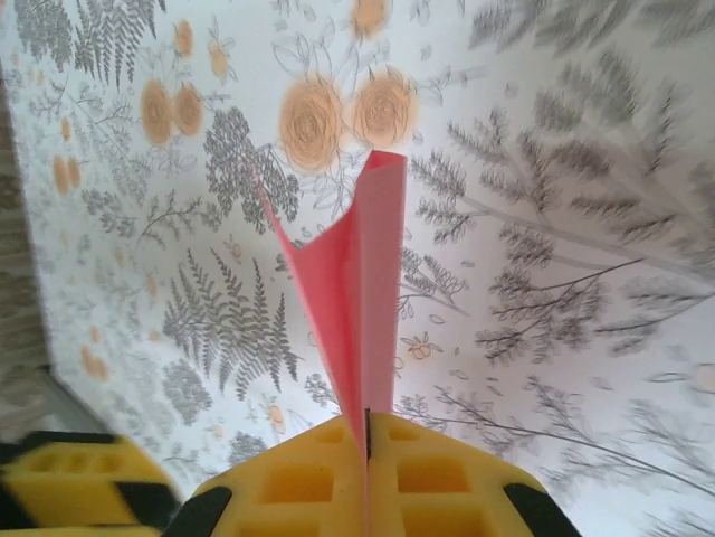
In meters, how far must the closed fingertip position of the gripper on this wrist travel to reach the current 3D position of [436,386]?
0.094

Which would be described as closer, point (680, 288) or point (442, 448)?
point (442, 448)

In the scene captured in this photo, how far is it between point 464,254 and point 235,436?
8.69 inches

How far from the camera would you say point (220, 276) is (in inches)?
10.71

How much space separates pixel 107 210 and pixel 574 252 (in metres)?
0.368

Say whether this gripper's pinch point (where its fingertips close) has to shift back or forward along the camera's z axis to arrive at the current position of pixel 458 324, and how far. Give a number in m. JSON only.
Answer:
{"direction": "forward", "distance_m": 0.076}

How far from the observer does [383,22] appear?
0.165 metres

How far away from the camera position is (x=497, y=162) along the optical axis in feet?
0.484

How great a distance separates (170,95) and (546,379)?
0.869ft

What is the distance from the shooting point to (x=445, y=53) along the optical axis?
0.499 feet

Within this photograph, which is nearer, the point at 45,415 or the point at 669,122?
the point at 669,122

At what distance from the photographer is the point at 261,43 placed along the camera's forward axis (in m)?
0.210

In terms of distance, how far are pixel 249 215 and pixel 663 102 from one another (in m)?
0.191

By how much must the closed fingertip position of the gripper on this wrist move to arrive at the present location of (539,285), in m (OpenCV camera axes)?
(0.059, -0.030, 0.053)

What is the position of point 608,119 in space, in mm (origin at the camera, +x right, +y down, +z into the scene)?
(71, -43, 124)

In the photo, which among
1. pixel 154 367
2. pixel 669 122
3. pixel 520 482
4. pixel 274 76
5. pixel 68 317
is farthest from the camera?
pixel 68 317

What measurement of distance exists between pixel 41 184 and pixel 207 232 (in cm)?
32.9

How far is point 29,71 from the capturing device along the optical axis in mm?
432

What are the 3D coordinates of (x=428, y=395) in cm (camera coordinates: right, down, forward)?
(2.9, 5.4, 18.5)

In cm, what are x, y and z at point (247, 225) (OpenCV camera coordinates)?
(-6.4, -2.4, 24.5)

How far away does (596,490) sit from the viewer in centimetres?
14.6

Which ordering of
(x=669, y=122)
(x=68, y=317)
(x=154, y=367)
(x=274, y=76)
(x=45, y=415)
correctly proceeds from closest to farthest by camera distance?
(x=669, y=122) < (x=274, y=76) < (x=154, y=367) < (x=68, y=317) < (x=45, y=415)

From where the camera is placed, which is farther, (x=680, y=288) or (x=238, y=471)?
(x=680, y=288)

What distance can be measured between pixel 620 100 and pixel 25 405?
827 millimetres

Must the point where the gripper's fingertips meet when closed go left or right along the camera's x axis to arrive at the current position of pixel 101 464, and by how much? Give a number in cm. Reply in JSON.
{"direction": "left", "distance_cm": 10.7}

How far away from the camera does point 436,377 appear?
7.11 inches

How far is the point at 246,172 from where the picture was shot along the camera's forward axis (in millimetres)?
237
